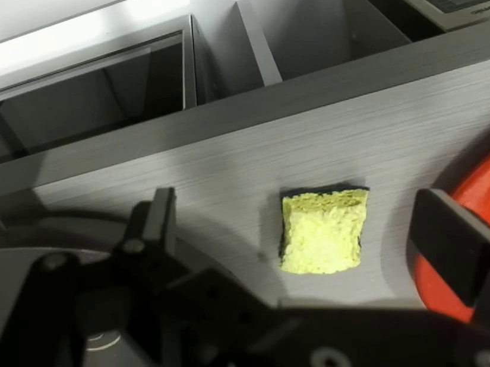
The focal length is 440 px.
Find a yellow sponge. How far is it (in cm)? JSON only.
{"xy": [323, 216], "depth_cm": 26.8}
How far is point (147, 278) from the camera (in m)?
0.10
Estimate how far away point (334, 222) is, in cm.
27.2
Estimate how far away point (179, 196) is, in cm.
27.4
